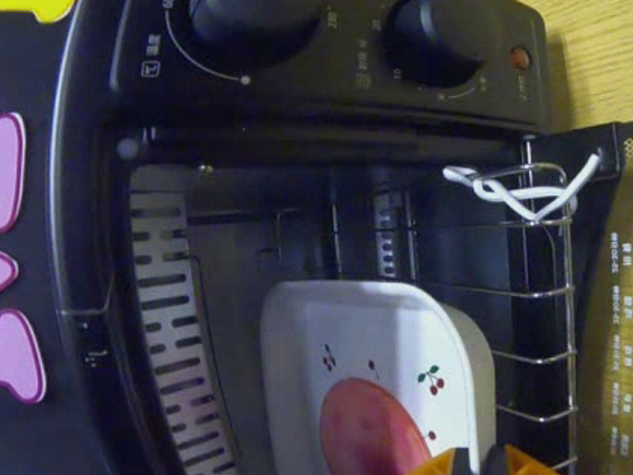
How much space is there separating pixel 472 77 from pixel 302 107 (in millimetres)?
63

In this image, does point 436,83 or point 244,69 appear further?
point 436,83

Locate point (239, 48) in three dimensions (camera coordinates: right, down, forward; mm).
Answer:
(-22, -51, 110)

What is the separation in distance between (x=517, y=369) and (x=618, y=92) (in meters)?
0.143

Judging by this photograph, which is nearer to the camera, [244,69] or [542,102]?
[244,69]

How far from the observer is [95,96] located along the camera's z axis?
4.05 inches

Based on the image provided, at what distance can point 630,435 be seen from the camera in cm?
17.1

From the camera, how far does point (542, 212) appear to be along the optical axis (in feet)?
0.484

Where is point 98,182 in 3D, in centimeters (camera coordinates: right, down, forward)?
(-5.3, -1.4, 10.8)

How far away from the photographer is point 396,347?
0.582 ft

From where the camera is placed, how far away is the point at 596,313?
0.613 ft

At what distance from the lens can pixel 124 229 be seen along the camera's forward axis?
0.114 metres

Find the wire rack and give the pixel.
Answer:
(545, 328)

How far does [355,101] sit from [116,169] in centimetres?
6.5

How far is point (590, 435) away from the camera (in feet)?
0.634

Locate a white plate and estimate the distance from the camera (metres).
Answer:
[355,370], 0.203 metres

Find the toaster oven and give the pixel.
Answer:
(310, 193)

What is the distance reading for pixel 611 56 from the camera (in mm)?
176

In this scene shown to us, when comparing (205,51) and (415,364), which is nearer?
(205,51)

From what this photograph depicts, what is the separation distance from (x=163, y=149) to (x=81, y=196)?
0.078 feet
